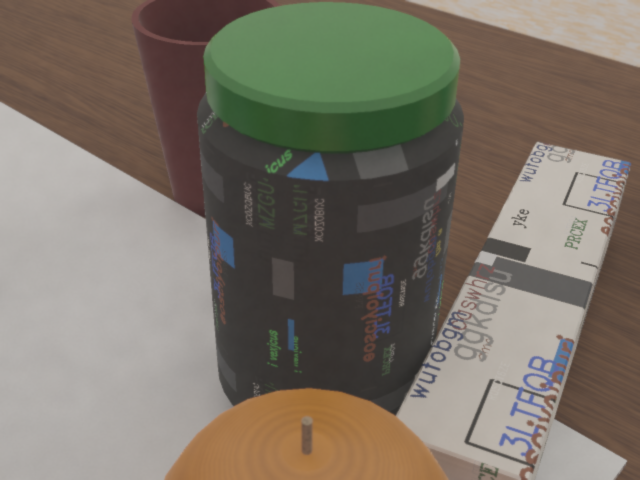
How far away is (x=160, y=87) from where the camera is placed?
0.361 metres

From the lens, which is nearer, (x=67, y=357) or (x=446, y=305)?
(x=67, y=357)

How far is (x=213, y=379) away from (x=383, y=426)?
0.392 ft

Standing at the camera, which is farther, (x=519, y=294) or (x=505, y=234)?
(x=505, y=234)

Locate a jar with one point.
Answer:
[328, 197]

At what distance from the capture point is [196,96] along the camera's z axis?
0.356 metres

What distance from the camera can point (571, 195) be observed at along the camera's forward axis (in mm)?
351

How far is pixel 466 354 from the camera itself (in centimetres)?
27.4

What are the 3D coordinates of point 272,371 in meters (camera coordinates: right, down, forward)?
(-0.015, 0.042, 0.267)

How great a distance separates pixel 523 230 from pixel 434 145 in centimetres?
11.3

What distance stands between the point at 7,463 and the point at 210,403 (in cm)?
7.0

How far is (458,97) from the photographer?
1.661 ft

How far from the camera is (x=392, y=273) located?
9.60 inches

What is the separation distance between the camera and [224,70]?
22.6 centimetres

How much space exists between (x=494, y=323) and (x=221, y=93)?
12.5 centimetres

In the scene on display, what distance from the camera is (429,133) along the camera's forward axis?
0.231 metres

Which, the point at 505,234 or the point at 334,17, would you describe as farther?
the point at 505,234

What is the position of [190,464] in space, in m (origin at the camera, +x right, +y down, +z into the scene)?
(-0.031, 0.054, 0.202)
